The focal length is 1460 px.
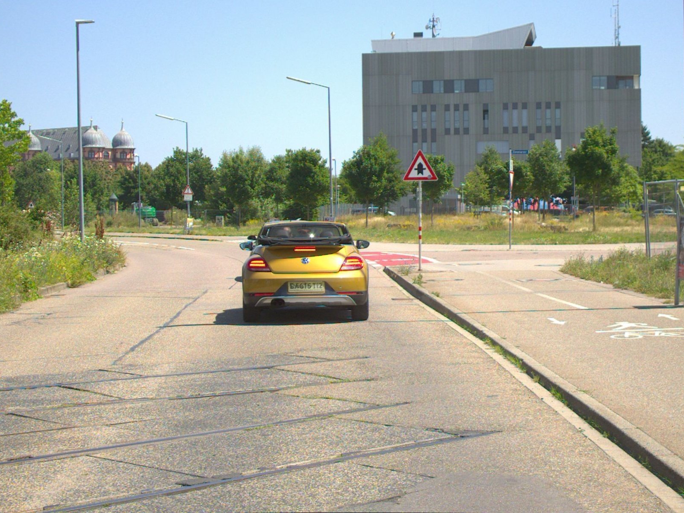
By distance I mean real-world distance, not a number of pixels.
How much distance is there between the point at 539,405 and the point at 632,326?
6451 millimetres

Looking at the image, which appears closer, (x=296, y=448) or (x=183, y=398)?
(x=296, y=448)

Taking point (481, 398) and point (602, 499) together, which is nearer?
point (602, 499)

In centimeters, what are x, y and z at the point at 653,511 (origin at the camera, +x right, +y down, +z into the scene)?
(159, 129, 750)

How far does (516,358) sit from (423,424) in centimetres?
457

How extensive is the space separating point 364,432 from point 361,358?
516 centimetres

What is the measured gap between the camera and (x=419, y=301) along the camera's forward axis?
2599 cm

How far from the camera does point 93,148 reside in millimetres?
49225

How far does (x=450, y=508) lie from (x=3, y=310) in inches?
694

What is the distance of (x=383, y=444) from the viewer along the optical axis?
9.83 m

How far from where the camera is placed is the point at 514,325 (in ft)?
61.1

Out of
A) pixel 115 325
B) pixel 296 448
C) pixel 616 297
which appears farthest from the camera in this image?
pixel 616 297

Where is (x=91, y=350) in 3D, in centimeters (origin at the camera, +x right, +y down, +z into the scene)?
(-292, 109, 1709)

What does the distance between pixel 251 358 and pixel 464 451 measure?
6580mm

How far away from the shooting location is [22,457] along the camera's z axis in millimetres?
9467

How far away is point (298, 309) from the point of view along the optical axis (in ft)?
65.5

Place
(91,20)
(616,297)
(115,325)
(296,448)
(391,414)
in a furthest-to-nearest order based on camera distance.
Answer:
(91,20) → (616,297) → (115,325) → (391,414) → (296,448)

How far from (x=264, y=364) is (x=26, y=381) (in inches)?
99.9

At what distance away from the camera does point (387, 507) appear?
7.81 m

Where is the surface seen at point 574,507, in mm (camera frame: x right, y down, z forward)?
(1228, 1315, 7742)

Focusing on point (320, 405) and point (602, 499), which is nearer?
point (602, 499)

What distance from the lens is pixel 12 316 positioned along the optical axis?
939 inches

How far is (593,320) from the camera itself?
18831mm
